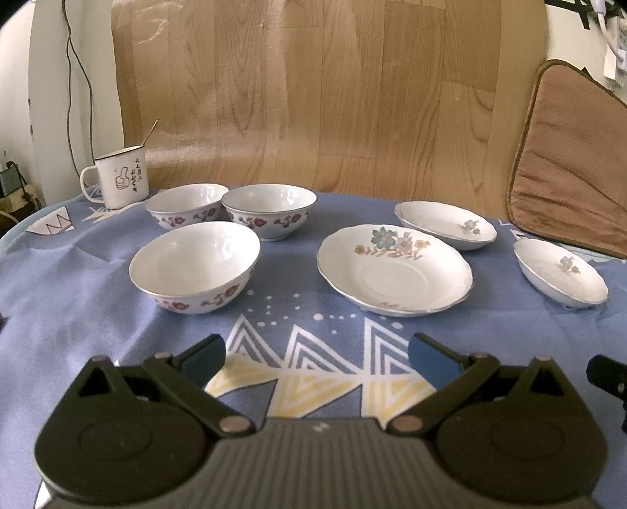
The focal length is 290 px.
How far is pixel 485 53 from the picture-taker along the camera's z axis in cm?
29.8

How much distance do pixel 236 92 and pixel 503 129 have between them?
43.9 cm

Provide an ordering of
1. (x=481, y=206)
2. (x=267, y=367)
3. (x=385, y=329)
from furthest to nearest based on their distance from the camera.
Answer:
(x=481, y=206) → (x=385, y=329) → (x=267, y=367)

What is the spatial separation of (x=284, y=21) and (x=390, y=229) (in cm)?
37.3

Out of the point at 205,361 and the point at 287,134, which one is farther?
the point at 287,134

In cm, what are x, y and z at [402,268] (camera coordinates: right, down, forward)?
(6.7, 0.0, 23.5)

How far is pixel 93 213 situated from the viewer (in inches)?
14.07

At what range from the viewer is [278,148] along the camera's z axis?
1.458 ft

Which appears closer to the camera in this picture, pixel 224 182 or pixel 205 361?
pixel 205 361

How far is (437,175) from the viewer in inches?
16.52

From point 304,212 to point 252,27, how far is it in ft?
1.16

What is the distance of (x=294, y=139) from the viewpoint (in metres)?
0.43

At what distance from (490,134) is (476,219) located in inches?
7.16

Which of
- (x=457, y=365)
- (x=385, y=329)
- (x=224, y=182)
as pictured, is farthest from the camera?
(x=224, y=182)

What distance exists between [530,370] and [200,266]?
21.7 centimetres

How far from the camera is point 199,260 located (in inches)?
8.46

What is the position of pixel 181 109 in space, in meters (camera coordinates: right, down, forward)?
(-0.253, -0.288, 0.429)

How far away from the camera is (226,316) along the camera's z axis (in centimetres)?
18.8

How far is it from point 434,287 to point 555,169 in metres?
0.39

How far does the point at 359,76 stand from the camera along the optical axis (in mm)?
366

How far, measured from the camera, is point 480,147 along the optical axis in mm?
388

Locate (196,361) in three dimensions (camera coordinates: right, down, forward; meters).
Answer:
(-0.048, 0.036, 0.101)
